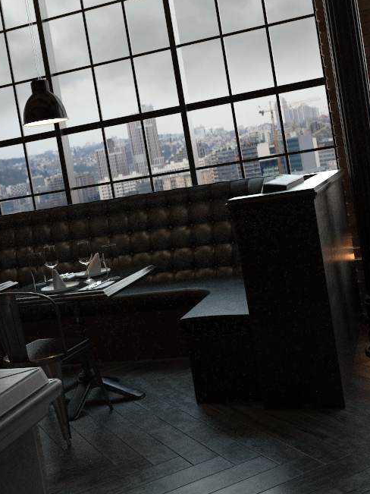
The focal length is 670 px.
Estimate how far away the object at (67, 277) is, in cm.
455.5
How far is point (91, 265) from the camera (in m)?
4.408
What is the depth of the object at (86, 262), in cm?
420.8
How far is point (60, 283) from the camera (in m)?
3.993
